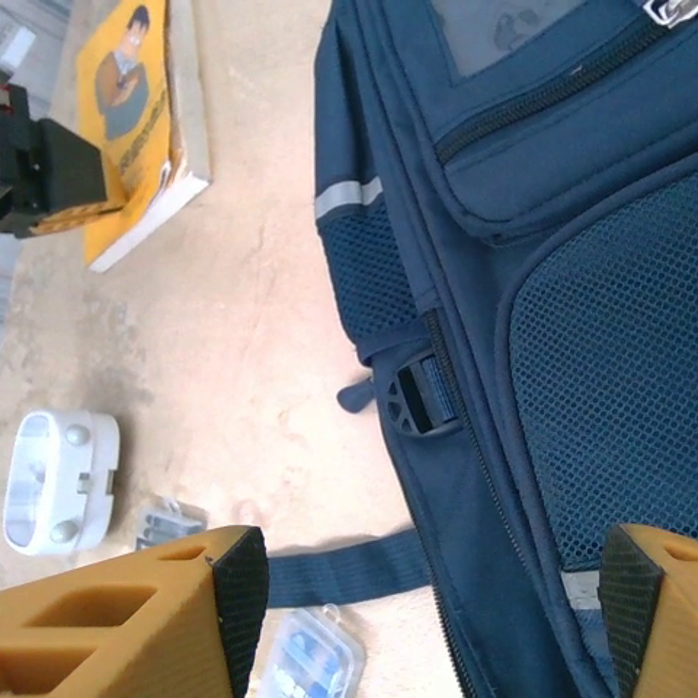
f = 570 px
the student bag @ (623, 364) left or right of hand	Right
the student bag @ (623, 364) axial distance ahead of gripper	6.9 centimeters
